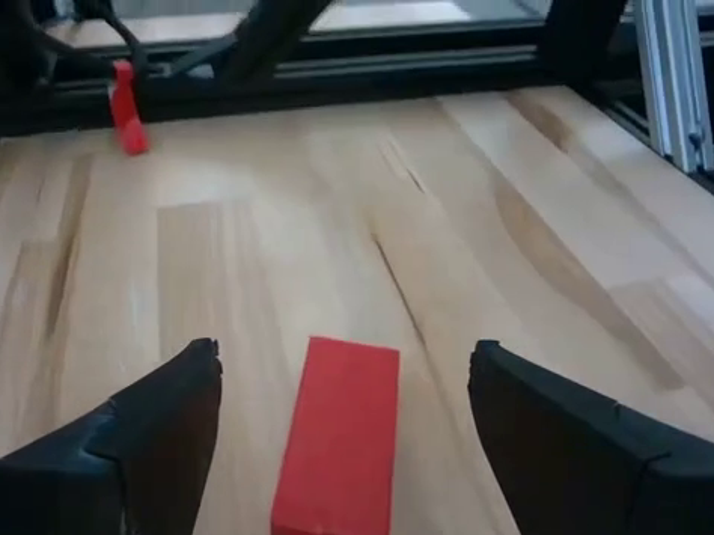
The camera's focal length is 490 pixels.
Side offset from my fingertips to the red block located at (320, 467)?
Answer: 0.005 metres left
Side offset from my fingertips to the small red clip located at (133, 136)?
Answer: 0.102 metres left
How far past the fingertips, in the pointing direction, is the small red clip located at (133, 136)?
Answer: 0.175 metres
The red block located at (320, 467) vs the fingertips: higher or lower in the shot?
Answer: lower
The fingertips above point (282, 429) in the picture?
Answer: yes
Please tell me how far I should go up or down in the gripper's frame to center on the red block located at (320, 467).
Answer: 0.039 metres down
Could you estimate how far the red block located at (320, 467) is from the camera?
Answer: 0.133 metres
